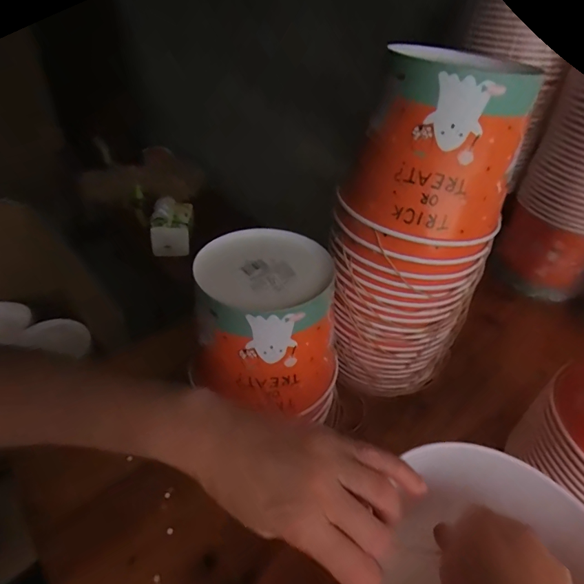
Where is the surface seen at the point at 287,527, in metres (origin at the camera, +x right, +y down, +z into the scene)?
(-0.002, 0.129, 0.217)

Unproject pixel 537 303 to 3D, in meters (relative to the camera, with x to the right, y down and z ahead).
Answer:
(0.399, 0.018, 0.642)

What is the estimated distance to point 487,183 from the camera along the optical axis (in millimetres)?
335

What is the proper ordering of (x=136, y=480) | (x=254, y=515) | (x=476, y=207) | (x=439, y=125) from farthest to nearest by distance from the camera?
1. (x=136, y=480)
2. (x=476, y=207)
3. (x=439, y=125)
4. (x=254, y=515)

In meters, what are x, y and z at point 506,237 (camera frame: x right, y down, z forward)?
(0.387, -0.098, 0.713)

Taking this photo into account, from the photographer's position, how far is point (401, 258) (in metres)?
0.372

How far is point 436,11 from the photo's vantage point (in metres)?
0.626

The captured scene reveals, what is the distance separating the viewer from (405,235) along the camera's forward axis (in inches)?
14.12

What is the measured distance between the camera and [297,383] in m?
0.373

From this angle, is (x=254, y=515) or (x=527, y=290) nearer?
(x=254, y=515)

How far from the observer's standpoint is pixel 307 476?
0.222m

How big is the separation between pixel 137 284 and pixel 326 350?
95.8 cm

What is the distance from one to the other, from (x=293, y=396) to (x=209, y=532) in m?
0.142

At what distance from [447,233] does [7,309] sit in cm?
98.7

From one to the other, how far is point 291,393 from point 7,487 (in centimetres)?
58.9

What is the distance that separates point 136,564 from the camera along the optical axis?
0.349m

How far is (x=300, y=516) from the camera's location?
0.216 metres

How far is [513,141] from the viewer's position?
0.322m

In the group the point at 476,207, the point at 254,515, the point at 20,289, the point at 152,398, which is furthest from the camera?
the point at 20,289

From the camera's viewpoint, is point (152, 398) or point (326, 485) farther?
point (152, 398)

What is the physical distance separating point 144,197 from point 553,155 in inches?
36.26

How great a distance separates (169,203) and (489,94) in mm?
865

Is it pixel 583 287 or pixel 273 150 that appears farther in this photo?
pixel 273 150
